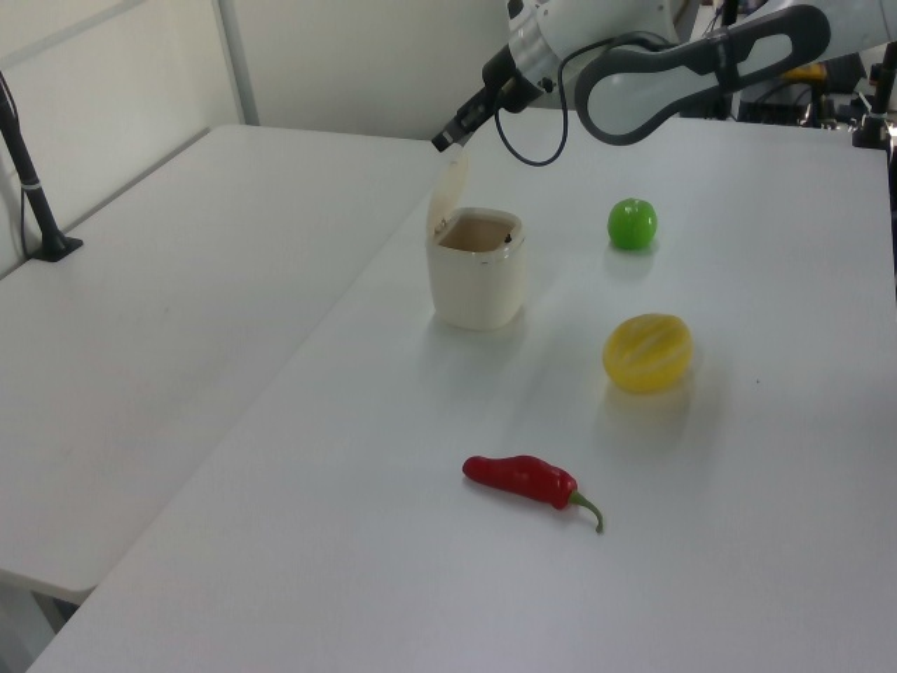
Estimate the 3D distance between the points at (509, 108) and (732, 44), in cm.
29.6
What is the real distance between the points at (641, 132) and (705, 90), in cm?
7.8
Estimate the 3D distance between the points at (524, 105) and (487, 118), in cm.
5.5
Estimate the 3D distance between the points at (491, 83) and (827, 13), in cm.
38.5
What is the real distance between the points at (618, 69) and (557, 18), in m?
0.125
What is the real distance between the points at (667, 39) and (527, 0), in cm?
18.7
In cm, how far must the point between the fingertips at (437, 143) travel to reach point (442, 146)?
1.9
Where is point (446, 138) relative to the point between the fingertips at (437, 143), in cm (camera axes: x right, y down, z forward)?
1.2, -0.1, -2.7
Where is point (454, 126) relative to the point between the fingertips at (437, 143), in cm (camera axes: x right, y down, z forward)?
2.2, -0.3, -8.2
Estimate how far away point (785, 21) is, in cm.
83.0
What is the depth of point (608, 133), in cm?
92.9
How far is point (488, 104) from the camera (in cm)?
106.4
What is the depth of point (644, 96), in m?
0.894
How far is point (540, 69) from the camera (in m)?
1.006
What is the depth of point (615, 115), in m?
0.910
